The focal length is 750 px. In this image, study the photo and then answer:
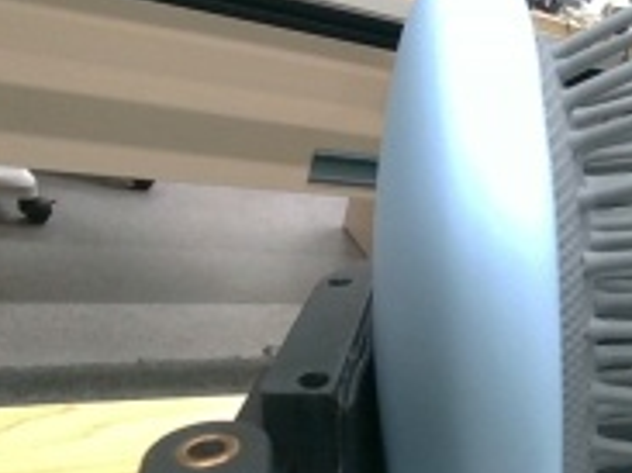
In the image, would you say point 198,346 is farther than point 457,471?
Yes

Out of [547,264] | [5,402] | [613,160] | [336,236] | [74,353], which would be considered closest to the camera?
[547,264]

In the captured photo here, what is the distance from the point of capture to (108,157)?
132.8cm

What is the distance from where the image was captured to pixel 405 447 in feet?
0.252

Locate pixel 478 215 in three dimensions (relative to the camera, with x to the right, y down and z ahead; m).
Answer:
(0.016, -0.002, 0.070)

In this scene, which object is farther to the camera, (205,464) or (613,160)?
(613,160)

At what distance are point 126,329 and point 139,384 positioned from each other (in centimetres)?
16.8

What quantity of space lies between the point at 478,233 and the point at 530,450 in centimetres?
2.1

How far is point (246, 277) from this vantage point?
1782 millimetres

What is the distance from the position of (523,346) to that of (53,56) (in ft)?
4.104

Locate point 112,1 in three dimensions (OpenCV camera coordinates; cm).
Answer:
(-28.7, -34.1, 119.6)

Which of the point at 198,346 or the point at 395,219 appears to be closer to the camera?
the point at 395,219

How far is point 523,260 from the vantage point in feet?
0.225

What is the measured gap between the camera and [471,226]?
2.77 inches

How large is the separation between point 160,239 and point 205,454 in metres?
1.820

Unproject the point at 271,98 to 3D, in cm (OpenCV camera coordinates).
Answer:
(-6.9, -23.5, 134.1)

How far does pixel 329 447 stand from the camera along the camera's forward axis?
0.080 meters

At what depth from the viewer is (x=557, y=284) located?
0.070 m

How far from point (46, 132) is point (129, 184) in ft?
2.602

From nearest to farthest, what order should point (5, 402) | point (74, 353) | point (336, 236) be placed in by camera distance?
point (5, 402), point (74, 353), point (336, 236)

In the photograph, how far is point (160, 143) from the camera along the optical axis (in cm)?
133.8

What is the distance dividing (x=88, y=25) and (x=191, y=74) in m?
0.162

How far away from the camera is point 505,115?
0.243ft
